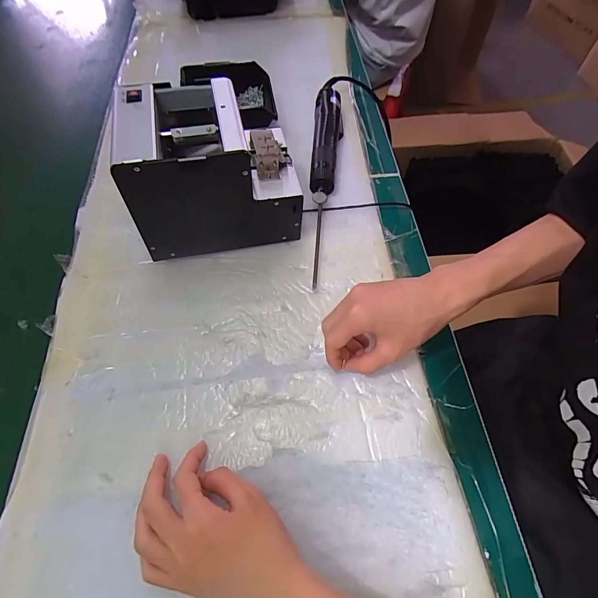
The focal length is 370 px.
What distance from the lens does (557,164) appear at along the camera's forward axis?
1.03m

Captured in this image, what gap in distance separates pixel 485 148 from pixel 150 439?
1144 millimetres

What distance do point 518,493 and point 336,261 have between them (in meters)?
0.29

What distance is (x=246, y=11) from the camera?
2.470ft

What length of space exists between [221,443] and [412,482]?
0.17m

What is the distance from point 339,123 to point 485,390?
41.0cm

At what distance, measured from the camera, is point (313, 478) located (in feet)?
1.08

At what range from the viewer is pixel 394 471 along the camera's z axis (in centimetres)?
33.2

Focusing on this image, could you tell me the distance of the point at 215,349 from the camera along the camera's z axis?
38.6 cm

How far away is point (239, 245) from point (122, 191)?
14.5 centimetres

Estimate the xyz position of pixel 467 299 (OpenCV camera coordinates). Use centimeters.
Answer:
(14.4, 0.0, 31.6)

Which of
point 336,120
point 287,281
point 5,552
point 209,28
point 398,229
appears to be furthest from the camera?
point 209,28

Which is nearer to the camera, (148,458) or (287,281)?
(148,458)

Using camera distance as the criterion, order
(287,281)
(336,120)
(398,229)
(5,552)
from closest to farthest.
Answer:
1. (5,552)
2. (287,281)
3. (398,229)
4. (336,120)

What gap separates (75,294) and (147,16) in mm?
678

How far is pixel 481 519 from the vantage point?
319 mm

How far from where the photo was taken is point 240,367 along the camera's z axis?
37.7 cm

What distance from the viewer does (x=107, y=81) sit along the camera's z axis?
677 millimetres

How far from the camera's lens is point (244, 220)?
40.9cm

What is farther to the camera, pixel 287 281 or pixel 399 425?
pixel 287 281

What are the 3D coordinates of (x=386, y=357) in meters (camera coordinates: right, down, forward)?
(0.079, 0.053, 0.331)

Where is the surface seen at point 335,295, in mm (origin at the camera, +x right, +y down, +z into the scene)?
(41, -5, 421)

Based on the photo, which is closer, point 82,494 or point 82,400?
point 82,494
